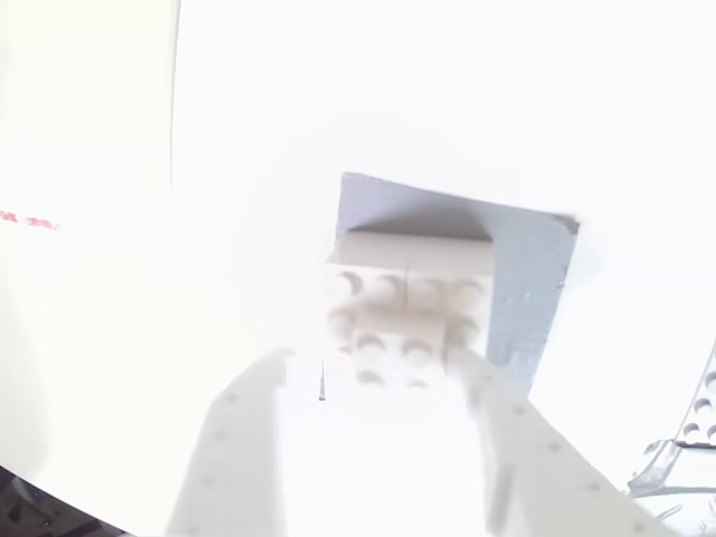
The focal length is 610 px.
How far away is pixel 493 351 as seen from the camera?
135 millimetres

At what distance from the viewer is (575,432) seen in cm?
13.9

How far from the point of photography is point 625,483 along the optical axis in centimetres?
14.1
